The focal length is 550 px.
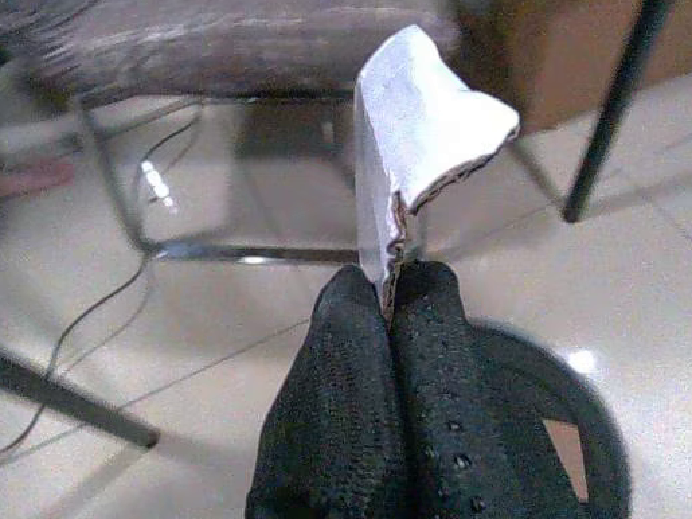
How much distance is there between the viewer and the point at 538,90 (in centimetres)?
82.6

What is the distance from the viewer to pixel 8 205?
3.083 feet

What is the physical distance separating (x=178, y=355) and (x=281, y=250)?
0.216 meters

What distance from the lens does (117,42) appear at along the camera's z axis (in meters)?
0.504

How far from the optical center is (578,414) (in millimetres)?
488

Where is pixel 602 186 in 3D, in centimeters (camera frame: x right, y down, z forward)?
(39.5, -11.3, 84.6)

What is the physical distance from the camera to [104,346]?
2.628ft

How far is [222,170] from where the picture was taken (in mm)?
928

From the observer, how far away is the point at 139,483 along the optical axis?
2.266 feet

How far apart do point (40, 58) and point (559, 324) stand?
0.687 metres

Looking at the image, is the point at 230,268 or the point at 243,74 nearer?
the point at 243,74

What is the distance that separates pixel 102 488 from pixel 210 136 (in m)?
0.584

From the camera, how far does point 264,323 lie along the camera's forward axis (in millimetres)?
795

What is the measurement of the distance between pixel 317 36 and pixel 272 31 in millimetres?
42

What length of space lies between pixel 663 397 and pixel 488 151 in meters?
0.741

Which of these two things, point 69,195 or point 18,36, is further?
point 69,195

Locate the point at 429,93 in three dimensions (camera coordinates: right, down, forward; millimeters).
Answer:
(13, -27, 88)

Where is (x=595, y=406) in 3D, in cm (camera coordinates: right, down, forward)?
(20.9, 12.3, 46.4)

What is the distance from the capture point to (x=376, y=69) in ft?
0.326

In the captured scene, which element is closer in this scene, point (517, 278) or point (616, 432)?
point (616, 432)

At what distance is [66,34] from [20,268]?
1.660 feet

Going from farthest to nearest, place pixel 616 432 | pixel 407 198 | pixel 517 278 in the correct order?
pixel 517 278
pixel 616 432
pixel 407 198

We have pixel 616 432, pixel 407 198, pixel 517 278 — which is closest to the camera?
pixel 407 198
